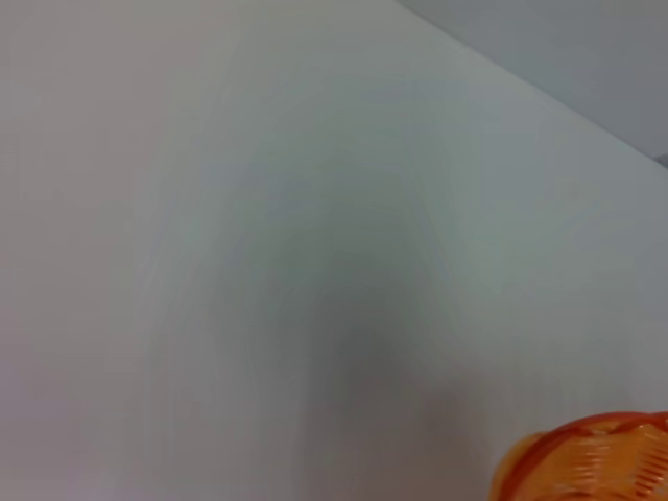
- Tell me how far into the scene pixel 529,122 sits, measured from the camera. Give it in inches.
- 15.2 in.
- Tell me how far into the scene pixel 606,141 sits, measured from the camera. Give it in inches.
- 17.2 in.
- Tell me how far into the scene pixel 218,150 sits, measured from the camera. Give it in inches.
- 9.7 in.
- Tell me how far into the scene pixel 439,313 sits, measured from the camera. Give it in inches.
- 11.6 in.
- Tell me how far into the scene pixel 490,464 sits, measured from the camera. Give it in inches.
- 11.2 in.
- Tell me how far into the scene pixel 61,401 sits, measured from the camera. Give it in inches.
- 7.4 in.
